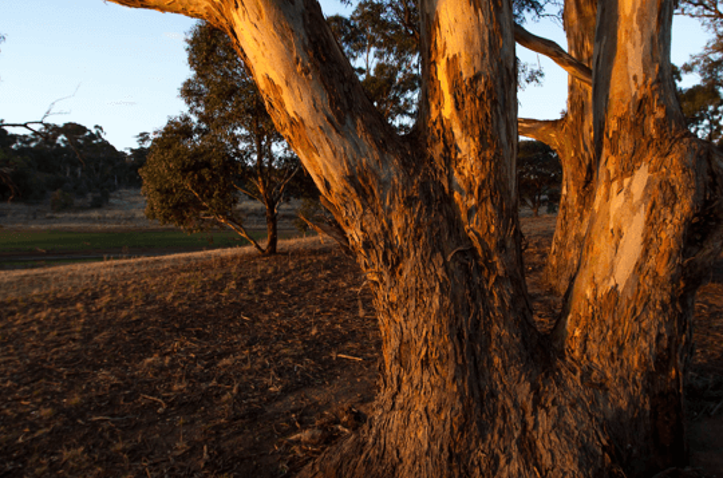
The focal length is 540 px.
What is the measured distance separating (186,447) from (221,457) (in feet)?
0.72

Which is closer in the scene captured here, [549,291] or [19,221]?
[549,291]

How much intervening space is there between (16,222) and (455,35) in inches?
1507

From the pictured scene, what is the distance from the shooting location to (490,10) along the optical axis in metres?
2.30

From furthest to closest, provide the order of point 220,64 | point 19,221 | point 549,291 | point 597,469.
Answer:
point 19,221, point 220,64, point 549,291, point 597,469

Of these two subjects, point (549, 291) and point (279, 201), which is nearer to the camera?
point (549, 291)

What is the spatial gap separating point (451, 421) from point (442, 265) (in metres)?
0.64

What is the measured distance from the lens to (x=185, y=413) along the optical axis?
3.22m

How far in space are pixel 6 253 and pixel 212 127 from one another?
1463 centimetres

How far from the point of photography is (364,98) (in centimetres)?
238

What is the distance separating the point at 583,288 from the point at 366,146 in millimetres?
1206

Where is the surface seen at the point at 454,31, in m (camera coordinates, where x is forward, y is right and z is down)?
(2.31, 0.41, -0.91)

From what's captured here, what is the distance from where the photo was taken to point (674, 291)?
7.76 feet

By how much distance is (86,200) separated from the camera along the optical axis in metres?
46.7

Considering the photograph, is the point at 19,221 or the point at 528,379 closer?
the point at 528,379

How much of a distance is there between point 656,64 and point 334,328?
3249mm

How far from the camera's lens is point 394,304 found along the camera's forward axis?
7.73ft

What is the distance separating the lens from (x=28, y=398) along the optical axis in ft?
11.0

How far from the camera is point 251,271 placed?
7.60 metres

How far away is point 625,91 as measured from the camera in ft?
8.28

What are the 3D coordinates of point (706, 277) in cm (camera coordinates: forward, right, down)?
(241, 151, 16)

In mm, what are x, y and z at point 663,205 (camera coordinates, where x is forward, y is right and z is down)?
(2302, 1278, -148)

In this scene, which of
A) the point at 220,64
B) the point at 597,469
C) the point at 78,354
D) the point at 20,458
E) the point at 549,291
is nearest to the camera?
the point at 597,469
